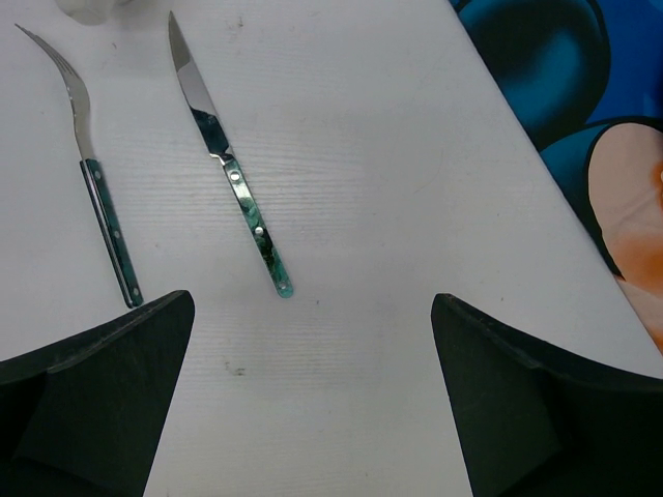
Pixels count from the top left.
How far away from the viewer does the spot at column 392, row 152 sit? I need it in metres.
About 0.331 m.

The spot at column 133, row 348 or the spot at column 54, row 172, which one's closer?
The spot at column 133, row 348.

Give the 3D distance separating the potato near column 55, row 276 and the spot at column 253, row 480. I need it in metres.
Potato not found.

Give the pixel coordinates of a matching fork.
column 98, row 197

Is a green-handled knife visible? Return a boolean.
True

